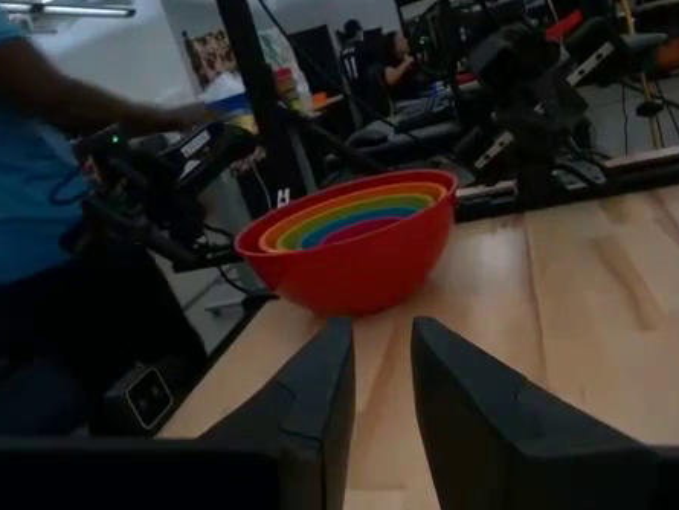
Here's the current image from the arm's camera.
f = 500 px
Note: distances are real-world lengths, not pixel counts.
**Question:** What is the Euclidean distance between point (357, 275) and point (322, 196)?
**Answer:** 0.227 meters.

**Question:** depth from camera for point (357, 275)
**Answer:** 0.470 meters.

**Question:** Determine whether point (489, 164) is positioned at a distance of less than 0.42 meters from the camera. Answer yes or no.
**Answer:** No.

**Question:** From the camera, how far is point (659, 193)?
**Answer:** 0.628 meters.

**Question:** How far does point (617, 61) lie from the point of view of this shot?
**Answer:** 0.482 meters.

